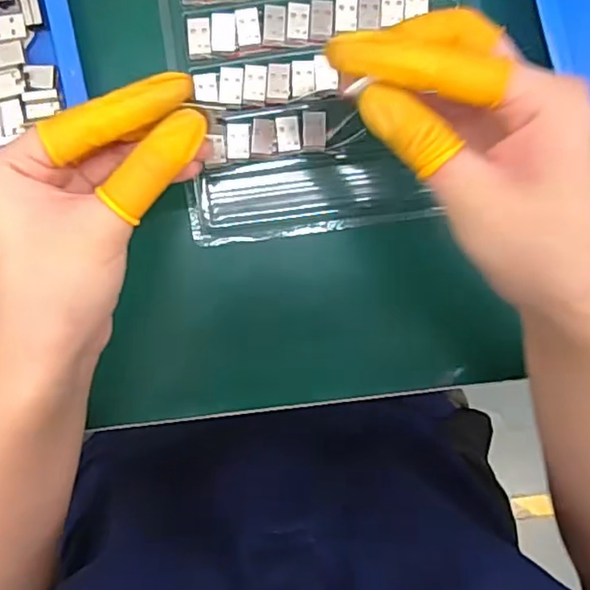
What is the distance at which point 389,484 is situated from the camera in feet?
1.095

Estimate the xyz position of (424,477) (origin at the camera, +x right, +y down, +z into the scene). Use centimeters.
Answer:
(7.1, 10.4, 36.3)

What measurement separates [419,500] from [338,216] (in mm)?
152

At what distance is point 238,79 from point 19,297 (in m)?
0.165

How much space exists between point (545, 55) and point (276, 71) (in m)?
0.135

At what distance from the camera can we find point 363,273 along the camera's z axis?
16.00 inches

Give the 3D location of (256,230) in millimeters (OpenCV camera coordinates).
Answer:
(-23, -36, 333)

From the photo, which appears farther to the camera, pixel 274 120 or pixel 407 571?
pixel 274 120

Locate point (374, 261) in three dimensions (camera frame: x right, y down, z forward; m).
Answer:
(0.048, -0.023, 0.405)

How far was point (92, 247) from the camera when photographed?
0.729 feet

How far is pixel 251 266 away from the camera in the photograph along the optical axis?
40.2cm

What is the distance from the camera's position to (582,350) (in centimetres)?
25.5

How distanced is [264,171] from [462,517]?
0.200 metres

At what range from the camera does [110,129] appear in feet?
0.739

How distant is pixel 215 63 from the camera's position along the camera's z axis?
31.5 centimetres

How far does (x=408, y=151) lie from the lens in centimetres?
23.5

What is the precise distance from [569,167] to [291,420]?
0.781 ft

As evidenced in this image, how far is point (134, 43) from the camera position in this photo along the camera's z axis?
0.316 m

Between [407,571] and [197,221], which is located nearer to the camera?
[407,571]

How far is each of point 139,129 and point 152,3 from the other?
0.126m
